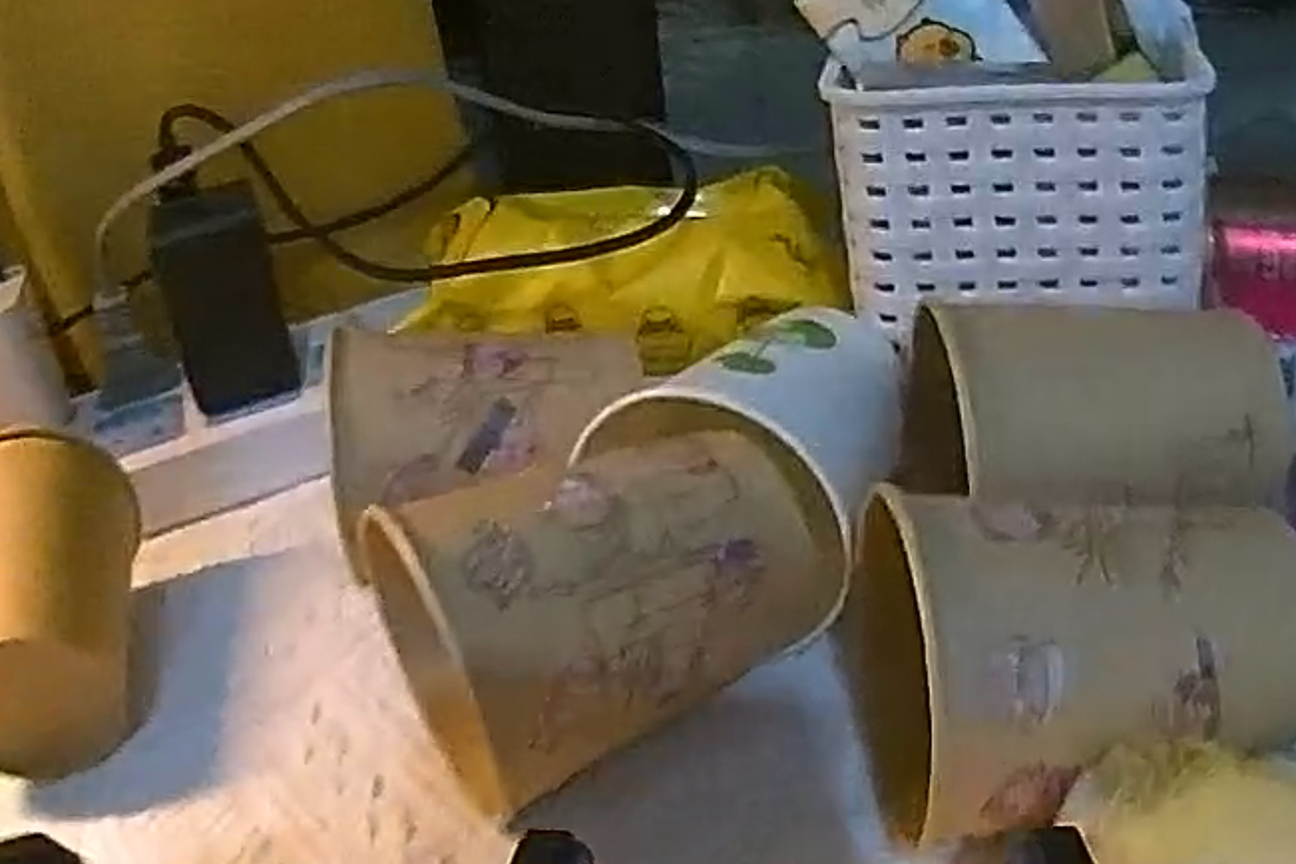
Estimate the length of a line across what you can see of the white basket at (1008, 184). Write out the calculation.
Real span ≈ 9.5 cm
Edge pixels: (842, 199), (1206, 181)
Apparent span = √((1206 − 842)² + (199 − 181)²) = 364 px
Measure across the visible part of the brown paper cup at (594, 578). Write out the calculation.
Real span ≈ 5.8 cm
Edge pixels: (536, 474), (673, 717)
Apparent span = √((673 − 536)² + (717 − 474)²) = 279 px
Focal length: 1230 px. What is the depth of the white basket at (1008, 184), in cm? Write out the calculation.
Depth = focal length × real span ÷ apparent span = 1230 × 9.5 ÷ 364 = 32.1 cm
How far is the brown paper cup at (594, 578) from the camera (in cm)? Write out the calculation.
Depth = focal length × real span ÷ apparent span = 1230 × 5.8 ÷ 279 = 25.6 cm
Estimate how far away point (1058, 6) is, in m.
0.302
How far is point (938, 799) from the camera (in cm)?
21.3
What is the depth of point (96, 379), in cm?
39.8
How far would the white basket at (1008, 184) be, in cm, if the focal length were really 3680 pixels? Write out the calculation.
Depth = focal length × real span ÷ apparent span = 3680 × 9.5 ÷ 364 = 96.0 cm
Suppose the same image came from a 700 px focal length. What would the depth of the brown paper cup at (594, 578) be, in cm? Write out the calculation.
Depth = focal length × real span ÷ apparent span = 700 × 5.8 ÷ 279 = 14.6 cm
